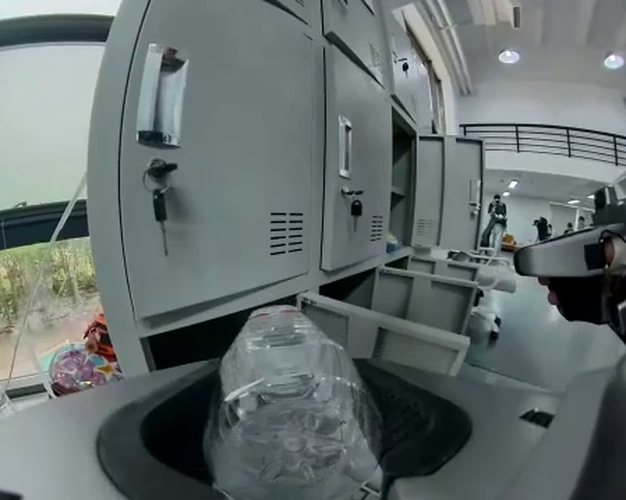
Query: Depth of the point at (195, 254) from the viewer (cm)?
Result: About 20.1 cm
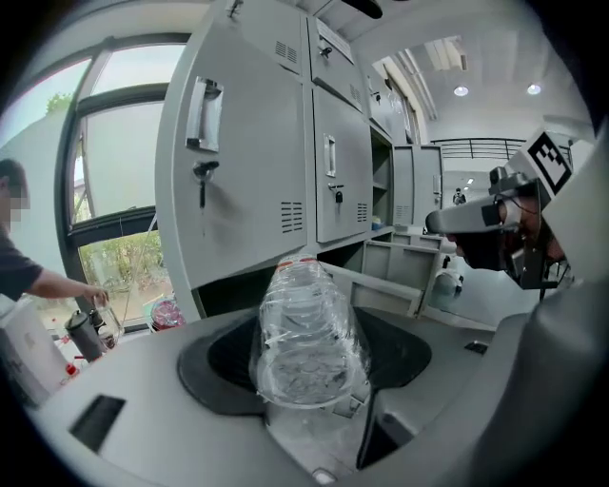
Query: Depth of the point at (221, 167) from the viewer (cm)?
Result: About 16.0 cm
